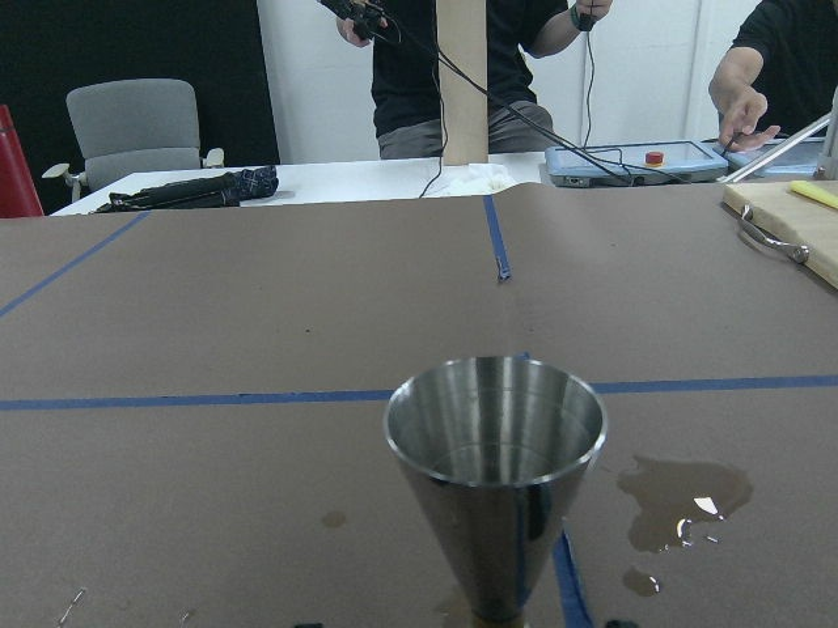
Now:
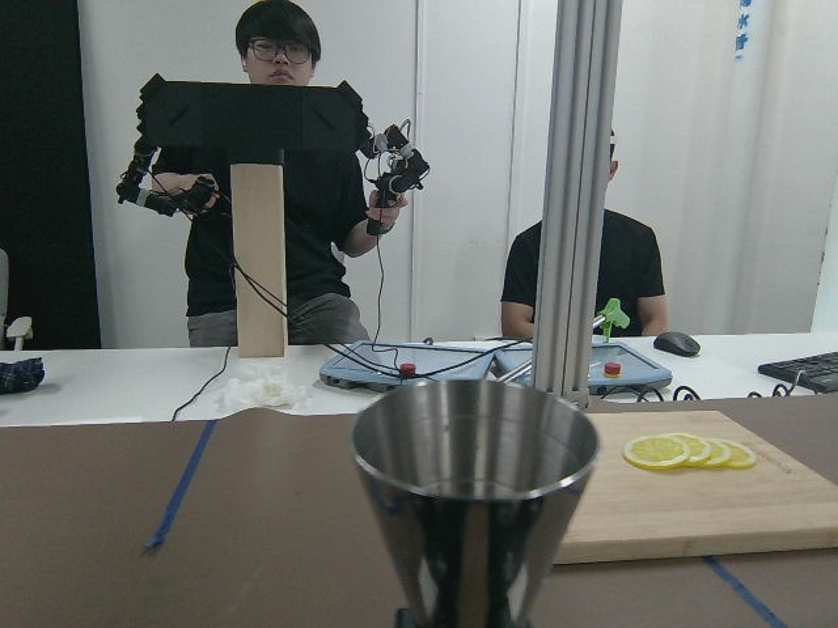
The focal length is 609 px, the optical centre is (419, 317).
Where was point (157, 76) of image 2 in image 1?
out of view
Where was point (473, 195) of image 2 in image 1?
out of view
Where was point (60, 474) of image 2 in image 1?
[378, 233]
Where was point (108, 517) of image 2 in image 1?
[445, 260]
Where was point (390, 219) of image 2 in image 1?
[604, 7]
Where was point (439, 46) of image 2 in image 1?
out of view
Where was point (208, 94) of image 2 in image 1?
out of view
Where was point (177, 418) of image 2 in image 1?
hidden
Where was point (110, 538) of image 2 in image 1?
[459, 273]
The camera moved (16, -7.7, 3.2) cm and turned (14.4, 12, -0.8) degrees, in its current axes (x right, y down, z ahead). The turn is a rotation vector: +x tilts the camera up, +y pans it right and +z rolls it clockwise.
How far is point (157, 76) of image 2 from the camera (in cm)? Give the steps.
Same point in image 1: out of view, so can't triangulate
Depth: about 114.5 cm
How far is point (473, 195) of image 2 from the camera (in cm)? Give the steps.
Same point in image 1: out of view, so can't triangulate
Depth: about 261.2 cm
